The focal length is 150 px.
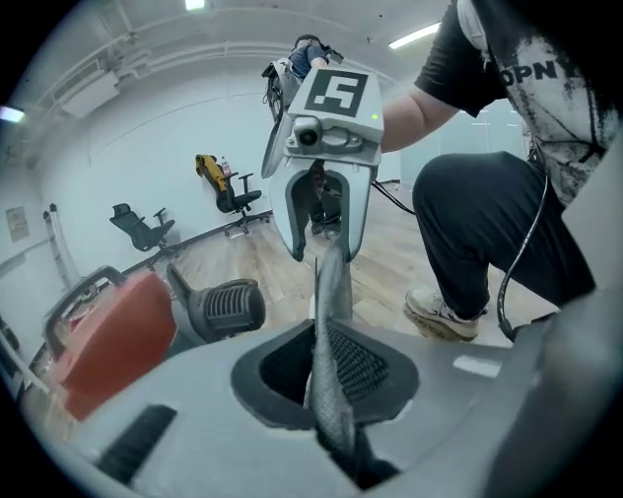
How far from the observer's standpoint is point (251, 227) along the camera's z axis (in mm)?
2049

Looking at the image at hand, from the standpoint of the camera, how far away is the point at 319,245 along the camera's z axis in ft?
3.68

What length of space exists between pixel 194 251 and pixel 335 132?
218.1 centimetres

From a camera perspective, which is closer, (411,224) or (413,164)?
(411,224)

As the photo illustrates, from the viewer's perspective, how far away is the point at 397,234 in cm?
102.5

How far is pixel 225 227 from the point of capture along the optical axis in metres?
2.28

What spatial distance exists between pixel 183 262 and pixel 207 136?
1.92 meters

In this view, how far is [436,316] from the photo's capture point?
390 millimetres

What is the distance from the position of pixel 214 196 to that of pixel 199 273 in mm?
1566

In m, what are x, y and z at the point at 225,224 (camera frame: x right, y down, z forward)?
(-1.462, -0.415, 2.308)

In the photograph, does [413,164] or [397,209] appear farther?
[413,164]

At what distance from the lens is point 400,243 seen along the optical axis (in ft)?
2.99

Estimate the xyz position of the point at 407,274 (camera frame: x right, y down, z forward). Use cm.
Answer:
(47.2, 12.8, 65.0)

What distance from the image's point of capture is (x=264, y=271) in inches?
36.82

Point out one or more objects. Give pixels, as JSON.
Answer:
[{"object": "bag", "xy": [330, 283]}]

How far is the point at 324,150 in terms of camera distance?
0.453ft

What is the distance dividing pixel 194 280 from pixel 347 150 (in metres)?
1.34

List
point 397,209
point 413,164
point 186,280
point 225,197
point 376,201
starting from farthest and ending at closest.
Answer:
1. point 413,164
2. point 376,201
3. point 225,197
4. point 397,209
5. point 186,280
